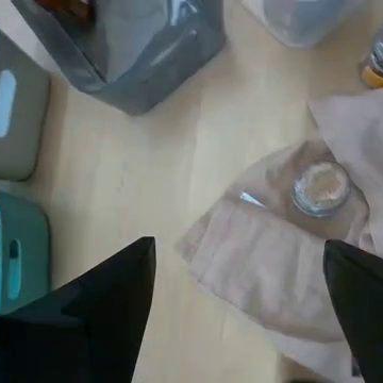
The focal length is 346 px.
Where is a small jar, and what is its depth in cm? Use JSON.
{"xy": [320, 190], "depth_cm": 23.9}
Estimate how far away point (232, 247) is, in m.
0.280
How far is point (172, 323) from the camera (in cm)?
30.7
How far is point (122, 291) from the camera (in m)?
0.076
